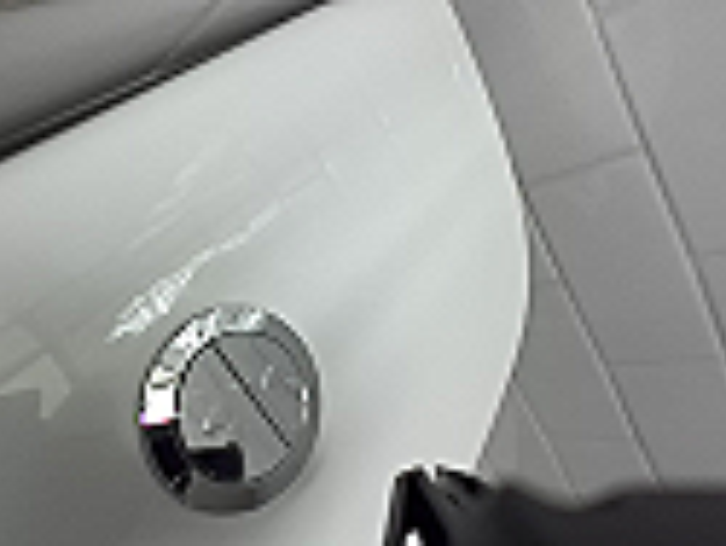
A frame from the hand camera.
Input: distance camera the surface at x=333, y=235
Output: 200 mm.
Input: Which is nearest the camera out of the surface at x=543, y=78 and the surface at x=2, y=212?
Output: The surface at x=2, y=212.
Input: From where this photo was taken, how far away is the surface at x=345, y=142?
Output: 216 mm.
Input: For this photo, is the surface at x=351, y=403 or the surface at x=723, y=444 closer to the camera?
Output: The surface at x=351, y=403.
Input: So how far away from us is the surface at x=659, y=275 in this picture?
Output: 351 mm.
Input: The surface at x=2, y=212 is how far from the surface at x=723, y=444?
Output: 454 mm.
